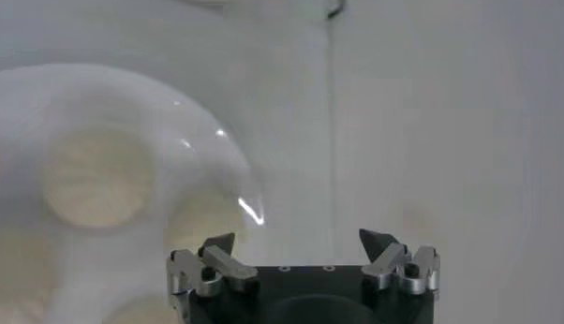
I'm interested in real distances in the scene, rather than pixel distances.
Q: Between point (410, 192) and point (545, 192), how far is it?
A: About 14.9 centimetres
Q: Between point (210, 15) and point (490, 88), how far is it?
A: About 36.0 centimetres
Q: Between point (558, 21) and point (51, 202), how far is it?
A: About 54.8 centimetres
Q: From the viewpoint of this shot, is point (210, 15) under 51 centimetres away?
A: Yes
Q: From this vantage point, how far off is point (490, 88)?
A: About 38.8 centimetres
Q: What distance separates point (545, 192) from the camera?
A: About 33.8 centimetres
